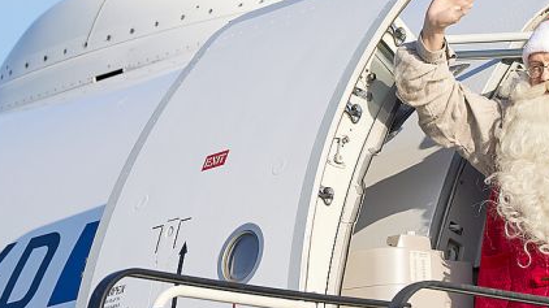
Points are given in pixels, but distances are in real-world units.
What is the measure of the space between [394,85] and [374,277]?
90cm

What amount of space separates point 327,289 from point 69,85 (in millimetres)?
7182

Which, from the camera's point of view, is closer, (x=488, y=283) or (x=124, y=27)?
(x=488, y=283)

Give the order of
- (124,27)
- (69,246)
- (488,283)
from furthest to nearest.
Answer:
(124,27)
(69,246)
(488,283)

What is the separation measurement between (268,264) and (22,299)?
291 cm

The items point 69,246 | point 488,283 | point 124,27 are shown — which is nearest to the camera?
point 488,283

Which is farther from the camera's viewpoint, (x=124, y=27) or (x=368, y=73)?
(x=124, y=27)

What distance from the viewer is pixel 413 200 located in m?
7.37

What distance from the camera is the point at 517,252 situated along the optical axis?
6.77 m

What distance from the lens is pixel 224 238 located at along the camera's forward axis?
730cm

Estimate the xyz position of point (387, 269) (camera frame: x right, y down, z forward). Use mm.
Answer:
(430, 442, 6851)

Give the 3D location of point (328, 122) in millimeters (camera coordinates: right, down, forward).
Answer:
(213, -123, 7106)

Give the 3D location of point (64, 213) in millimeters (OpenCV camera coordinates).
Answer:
(-1148, 327, 9824)

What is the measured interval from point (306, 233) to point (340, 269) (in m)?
0.20

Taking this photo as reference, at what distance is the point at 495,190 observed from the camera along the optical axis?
282 inches

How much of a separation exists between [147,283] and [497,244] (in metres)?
1.54

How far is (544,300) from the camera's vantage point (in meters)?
5.54

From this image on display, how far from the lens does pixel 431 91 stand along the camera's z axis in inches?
273

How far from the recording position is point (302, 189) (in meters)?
7.02

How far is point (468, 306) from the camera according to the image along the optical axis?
23.0 ft

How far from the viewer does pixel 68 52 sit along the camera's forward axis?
45.9 feet

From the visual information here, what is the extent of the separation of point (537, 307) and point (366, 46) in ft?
4.42
